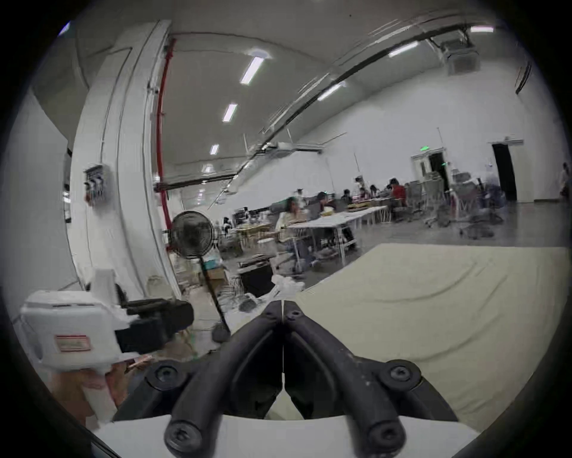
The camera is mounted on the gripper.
I want to know how far the spot at (416,143) is from the camera.
4.32 m
Looking at this photo, what's the depth of the spot at (340,311)?
0.69 m
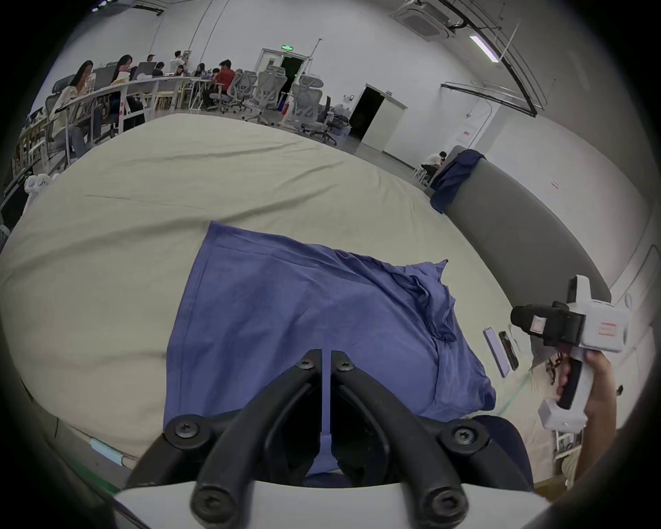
I want to know how far the spot at (460,225) is from the camera.
1.10 m
Looking at this photo, what's the depth of the spot at (457,296)?
0.51 m
